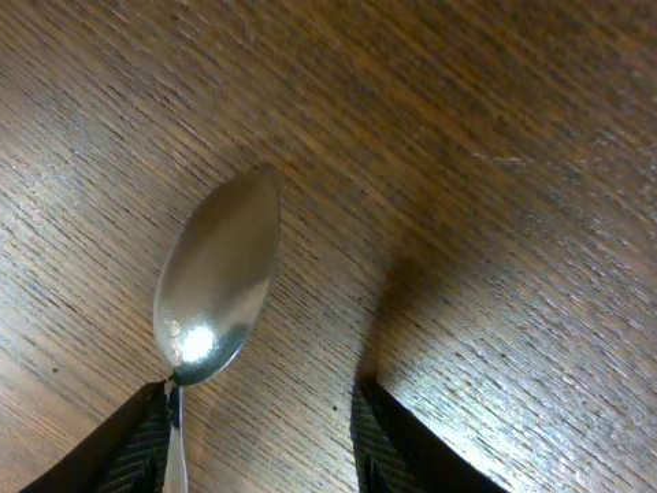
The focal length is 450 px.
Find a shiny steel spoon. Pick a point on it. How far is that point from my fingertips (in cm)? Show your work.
Where the fingertips would meet: at (259, 405), depth: about 9.5 cm
Shiny steel spoon: at (215, 278), depth: about 8.6 cm
Forward = object depth - fingertip depth = 8.6 - 9.5 = -0.9 cm
Right of the fingertips: about -0.8 cm
Down from the fingertips: about -2.8 cm
Distance = sqrt(forward^2 + right^2 + down^2) = sqrt((-0.9)^2 + (-0.8)^2 + (-2.8)^2) = 3.0 cm
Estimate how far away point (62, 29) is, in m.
0.079
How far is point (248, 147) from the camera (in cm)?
7.9
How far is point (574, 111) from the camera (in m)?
0.063
